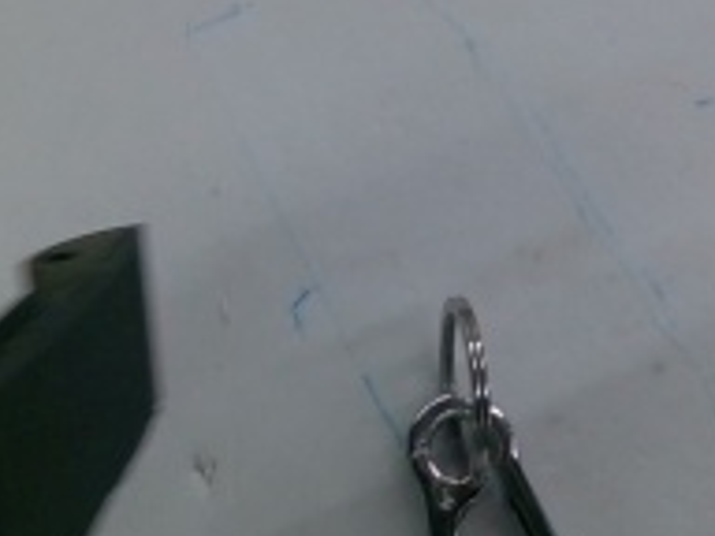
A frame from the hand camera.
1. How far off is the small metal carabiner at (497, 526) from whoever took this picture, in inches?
5.4 inches
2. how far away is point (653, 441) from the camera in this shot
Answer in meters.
0.142 meters
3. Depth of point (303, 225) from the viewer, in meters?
0.160 meters
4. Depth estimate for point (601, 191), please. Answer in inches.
6.3 inches
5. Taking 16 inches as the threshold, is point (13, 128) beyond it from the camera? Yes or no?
No
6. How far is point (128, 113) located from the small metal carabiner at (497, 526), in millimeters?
110 millimeters
